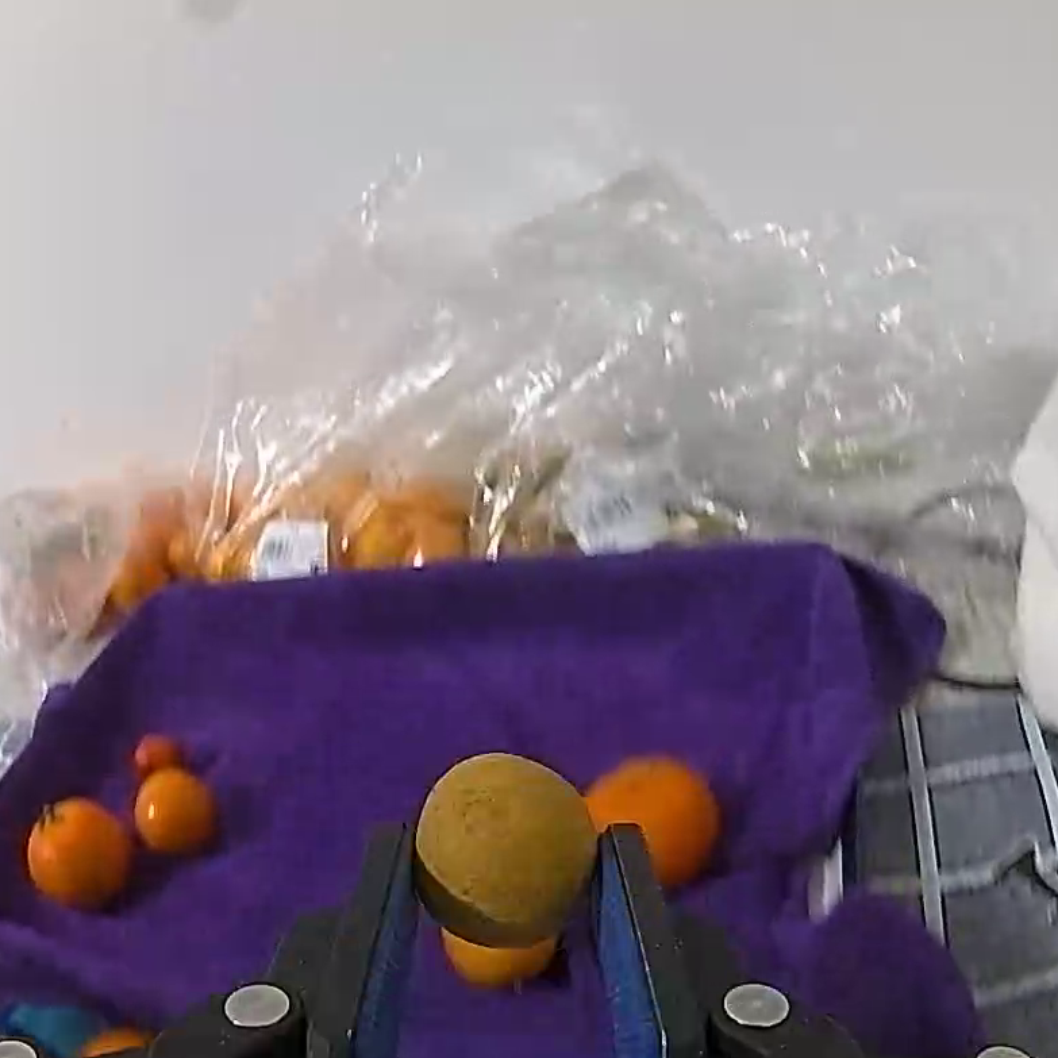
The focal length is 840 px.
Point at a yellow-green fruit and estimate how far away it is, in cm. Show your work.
Position in the image: (500, 835)
Opposite edges: (459, 935), (543, 766)
Size in the image = sqrt((543 - 459)^2 + (935 - 766)^2) = 189 px
Real size: about 2.6 cm
Depth = focal length * real size / size in the image = 840 * 2.6 / 189 = 11.6 cm
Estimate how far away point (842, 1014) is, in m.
0.156
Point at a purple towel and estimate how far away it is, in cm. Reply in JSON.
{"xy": [320, 700], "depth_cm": 34.7}
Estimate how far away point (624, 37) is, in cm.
33.1
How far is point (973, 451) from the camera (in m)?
0.332
